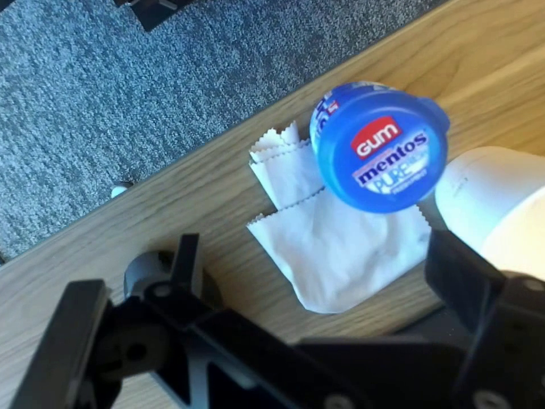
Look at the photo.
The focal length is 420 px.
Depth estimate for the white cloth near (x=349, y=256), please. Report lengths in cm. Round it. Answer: 30cm.
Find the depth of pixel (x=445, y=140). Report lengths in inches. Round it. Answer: 7in.
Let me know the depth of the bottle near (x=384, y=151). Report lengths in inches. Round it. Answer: 7in.
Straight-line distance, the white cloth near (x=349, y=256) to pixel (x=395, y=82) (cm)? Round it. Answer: 12cm.
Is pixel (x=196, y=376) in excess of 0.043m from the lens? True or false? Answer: True.
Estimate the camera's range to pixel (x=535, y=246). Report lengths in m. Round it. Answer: 0.18m.
